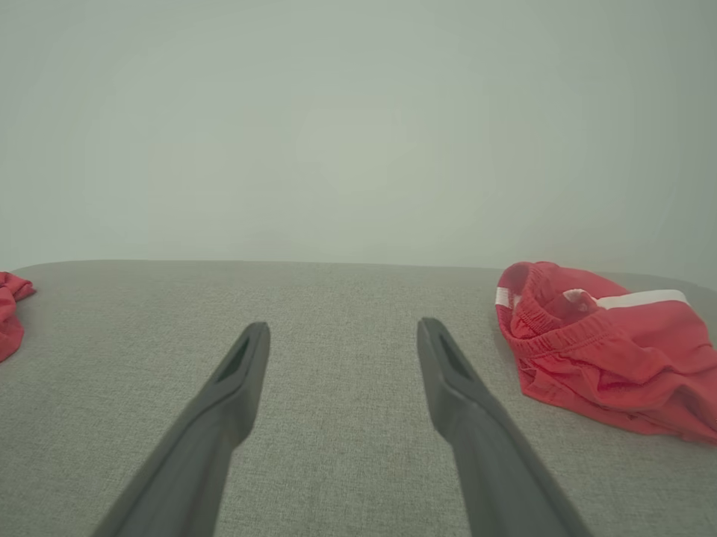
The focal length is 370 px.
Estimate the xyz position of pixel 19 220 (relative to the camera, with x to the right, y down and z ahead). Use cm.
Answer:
(-77.4, -11.2, 79.3)

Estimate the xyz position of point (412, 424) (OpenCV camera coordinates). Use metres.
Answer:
(0.037, 0.108, 0.252)

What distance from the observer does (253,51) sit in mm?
609

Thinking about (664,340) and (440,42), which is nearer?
(664,340)

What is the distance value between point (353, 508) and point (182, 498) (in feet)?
0.593

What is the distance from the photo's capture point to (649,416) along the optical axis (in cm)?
23.9

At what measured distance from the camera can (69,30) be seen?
0.618m

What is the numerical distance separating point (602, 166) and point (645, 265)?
19.7 cm

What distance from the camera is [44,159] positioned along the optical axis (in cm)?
72.4

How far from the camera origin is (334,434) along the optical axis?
24.5 centimetres

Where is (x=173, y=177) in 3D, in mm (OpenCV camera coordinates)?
(-358, -176, 707)

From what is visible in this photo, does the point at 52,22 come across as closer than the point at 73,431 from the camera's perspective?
No

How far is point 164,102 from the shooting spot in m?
0.655

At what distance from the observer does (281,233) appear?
72.5 centimetres

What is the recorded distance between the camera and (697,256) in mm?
640

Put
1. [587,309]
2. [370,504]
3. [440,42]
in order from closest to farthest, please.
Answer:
1. [370,504]
2. [587,309]
3. [440,42]

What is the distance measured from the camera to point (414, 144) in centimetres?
63.4

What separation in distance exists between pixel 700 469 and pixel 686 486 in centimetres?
1.9

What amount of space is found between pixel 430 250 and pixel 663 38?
1.458 feet

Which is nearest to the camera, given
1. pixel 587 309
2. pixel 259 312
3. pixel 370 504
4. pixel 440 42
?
pixel 370 504

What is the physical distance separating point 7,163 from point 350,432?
3.111 ft

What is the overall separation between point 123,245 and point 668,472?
91.5 centimetres

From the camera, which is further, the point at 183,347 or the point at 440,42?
the point at 440,42
